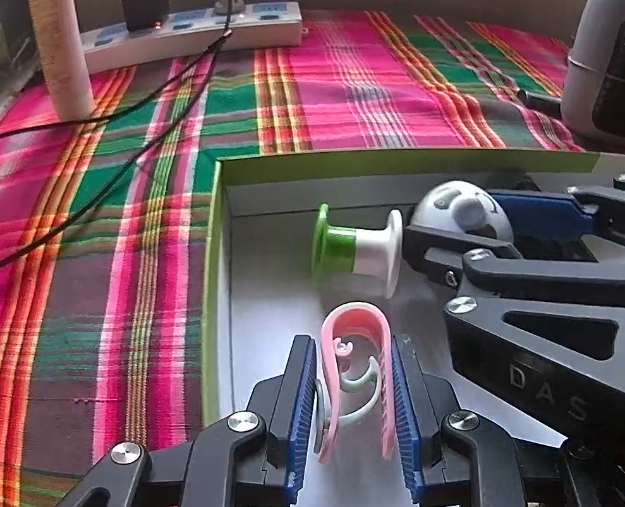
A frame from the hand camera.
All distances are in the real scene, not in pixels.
Query: Distance between the spot at <136, 52> and the spot at <320, 74> please
No need to be exact. Tell me briefly.
Result: They're about 18 centimeters apart.
Query: Which is nearest the camera out of the spot at <136, 52> and the spot at <466, 12>? Tell me briefly.
Result: The spot at <136, 52> is nearer the lens.
Query: Length of the straight line joining the spot at <466, 12> and the spot at <244, 347>? No need to be exact. Tell me briefly.
Result: approx 56 centimeters
Query: How far would I have to move to get from the spot at <579, 276> to the spot at <552, 39> in a straight line? No need to be exact. Tell me briefly.
Result: The distance is about 55 centimeters.
Query: Going by depth from the camera, is the spot at <552, 39> the nearer one relative to the spot at <320, 74>? Yes or no?
Result: no
Query: Which sits further from the lens, the spot at <579, 276> or the spot at <244, 347>? Tell me briefly.
Result: The spot at <244, 347> is further away.
Query: What's the depth to the spot at <534, 247>? No need to be exact. Tell me briefly.
Result: The depth is 15 centimeters.
